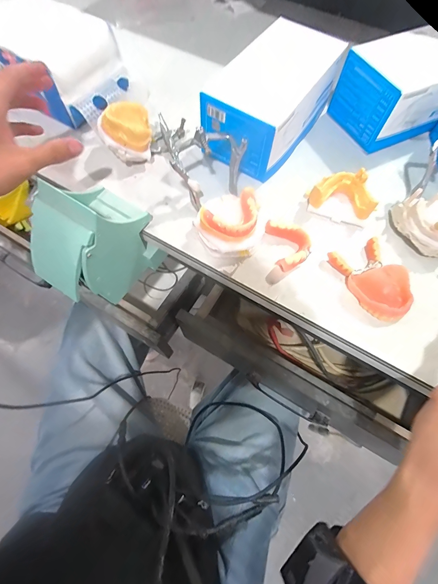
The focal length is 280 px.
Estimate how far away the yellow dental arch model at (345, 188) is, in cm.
34.1
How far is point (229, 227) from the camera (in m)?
0.300
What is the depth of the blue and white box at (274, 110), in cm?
36.4
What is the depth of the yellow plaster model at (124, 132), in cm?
35.9
